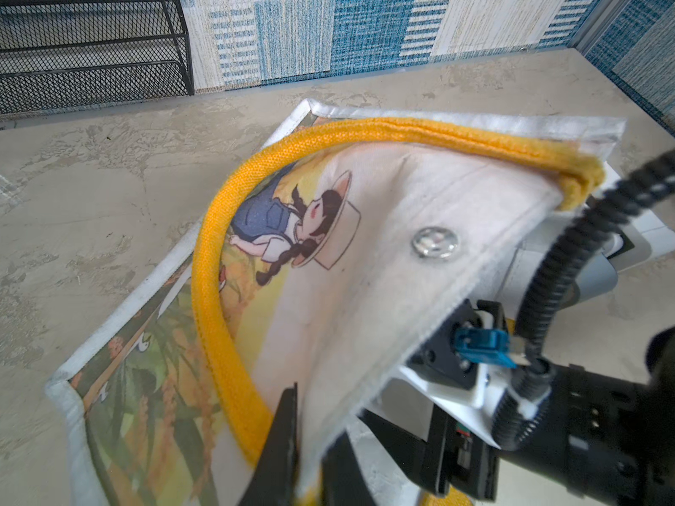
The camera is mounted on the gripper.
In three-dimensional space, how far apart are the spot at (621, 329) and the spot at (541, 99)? 398 mm
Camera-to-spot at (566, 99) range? 558 mm
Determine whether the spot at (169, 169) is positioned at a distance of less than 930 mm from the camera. Yes
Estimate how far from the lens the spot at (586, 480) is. 148 mm
